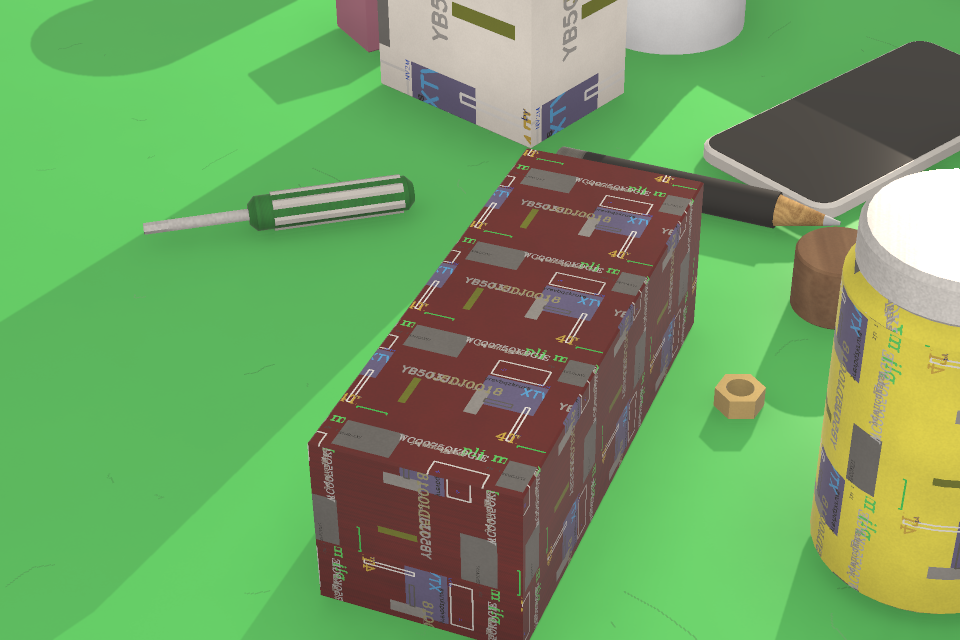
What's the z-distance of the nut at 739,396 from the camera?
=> The distance between the lens and the nut at 739,396 is 25.5 inches.
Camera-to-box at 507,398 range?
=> From the lens, the box at 507,398 is about 21.9 inches away.
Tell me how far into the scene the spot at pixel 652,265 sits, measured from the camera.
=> The distance from the camera to the spot at pixel 652,265 is 24.2 inches.
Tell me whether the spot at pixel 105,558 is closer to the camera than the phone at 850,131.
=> yep
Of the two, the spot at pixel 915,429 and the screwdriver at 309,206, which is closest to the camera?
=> Of the spot at pixel 915,429 and the screwdriver at 309,206, the shallower in depth is the spot at pixel 915,429.
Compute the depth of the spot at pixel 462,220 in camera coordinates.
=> Measured from the camera, the spot at pixel 462,220 is 30.0 inches away.
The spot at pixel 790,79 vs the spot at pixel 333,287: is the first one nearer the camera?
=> nope
